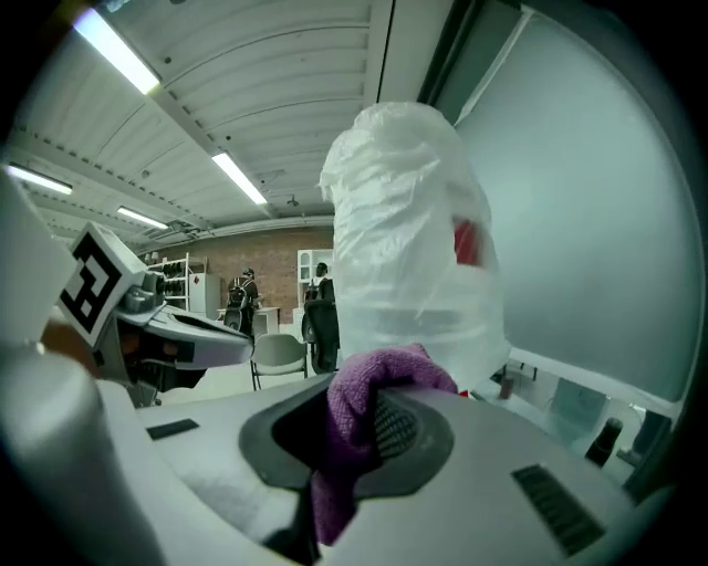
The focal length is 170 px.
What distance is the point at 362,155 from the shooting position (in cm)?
16.9

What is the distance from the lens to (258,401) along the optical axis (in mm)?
62

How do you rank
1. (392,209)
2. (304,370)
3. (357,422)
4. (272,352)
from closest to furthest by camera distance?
(357,422), (392,209), (272,352), (304,370)

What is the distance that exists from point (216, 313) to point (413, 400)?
4263 millimetres

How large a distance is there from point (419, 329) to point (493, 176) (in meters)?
0.856

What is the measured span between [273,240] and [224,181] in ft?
5.113

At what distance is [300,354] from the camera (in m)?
1.240

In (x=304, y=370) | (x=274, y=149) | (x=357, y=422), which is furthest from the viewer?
(x=274, y=149)

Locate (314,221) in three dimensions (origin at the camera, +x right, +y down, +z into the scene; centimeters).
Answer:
(-77.6, -132.6, 313.6)

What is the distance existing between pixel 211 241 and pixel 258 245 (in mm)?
1349

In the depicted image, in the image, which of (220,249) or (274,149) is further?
(220,249)

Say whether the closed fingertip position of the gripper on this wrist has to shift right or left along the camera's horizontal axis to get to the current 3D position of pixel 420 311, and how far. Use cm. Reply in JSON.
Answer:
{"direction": "right", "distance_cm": 7.3}

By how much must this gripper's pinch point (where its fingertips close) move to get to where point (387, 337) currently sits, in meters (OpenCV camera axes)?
(0.043, 0.000, 0.066)

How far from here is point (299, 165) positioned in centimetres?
199.4

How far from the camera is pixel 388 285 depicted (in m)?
0.166

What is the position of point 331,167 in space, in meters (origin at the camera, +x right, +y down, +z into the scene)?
(-0.033, -0.180, 0.215)

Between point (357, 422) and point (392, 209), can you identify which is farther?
point (392, 209)

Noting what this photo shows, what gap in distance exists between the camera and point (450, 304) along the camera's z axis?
0.507 ft

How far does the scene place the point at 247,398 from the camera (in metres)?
0.063

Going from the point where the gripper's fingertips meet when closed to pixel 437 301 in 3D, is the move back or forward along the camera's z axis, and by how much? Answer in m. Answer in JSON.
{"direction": "forward", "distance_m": 0.048}

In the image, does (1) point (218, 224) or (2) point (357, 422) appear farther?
(1) point (218, 224)

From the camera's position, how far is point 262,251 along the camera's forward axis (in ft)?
10.979

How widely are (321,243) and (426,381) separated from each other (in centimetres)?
353.0

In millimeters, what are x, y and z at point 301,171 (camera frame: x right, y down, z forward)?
(-779, -1736, 2133)

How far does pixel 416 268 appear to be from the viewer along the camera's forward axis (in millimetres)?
156

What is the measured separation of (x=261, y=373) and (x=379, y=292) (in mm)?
1442

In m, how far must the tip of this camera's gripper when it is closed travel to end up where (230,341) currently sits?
0.111
